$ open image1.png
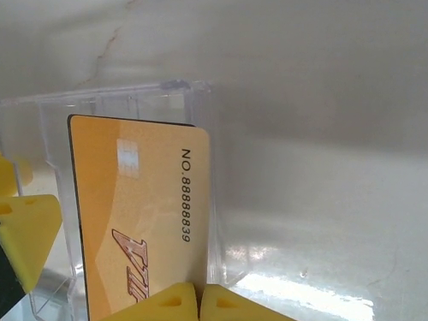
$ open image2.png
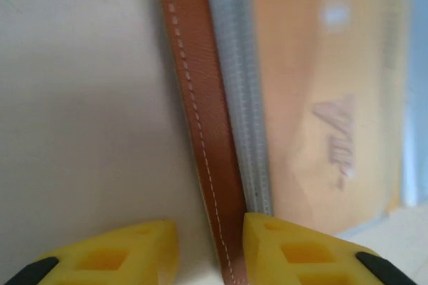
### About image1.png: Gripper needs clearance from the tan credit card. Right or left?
Right

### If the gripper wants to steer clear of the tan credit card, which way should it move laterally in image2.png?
Left

